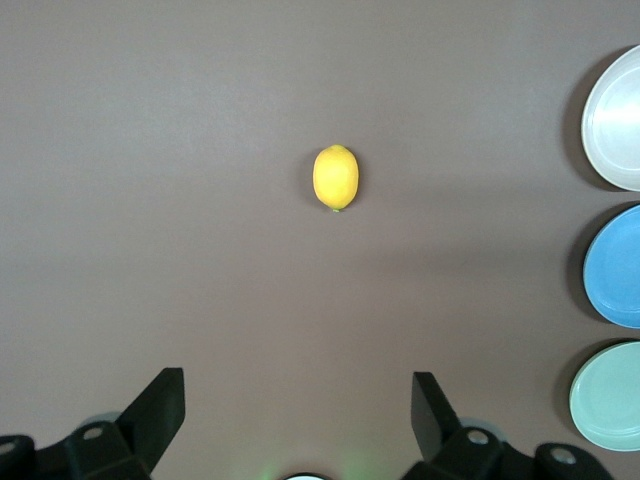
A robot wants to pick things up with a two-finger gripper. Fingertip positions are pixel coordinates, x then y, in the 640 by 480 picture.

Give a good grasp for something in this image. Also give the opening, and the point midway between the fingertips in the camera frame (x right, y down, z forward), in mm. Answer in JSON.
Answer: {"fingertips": [[306, 177], [364, 178]], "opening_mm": 81, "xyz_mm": [17, -93, 541]}

